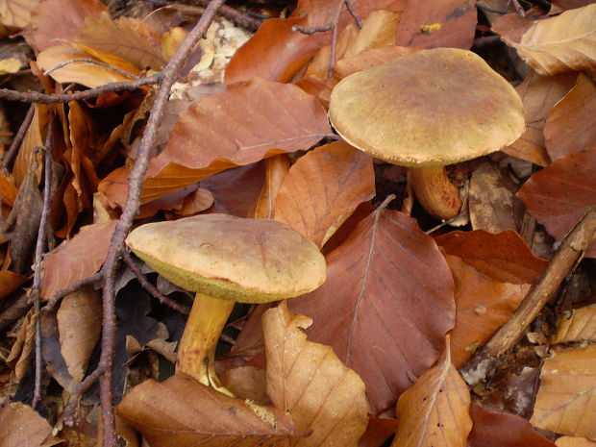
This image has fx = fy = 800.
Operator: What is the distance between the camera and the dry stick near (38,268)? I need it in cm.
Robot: 27.7 centimetres
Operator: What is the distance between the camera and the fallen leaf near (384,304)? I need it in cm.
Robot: 25.4 centimetres
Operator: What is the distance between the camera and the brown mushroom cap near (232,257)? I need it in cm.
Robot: 21.5 centimetres
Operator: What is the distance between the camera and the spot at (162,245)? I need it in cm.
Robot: 21.7 centimetres
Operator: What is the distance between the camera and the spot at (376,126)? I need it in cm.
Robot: 24.3 centimetres
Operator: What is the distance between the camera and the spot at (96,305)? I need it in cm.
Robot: 27.7 centimetres
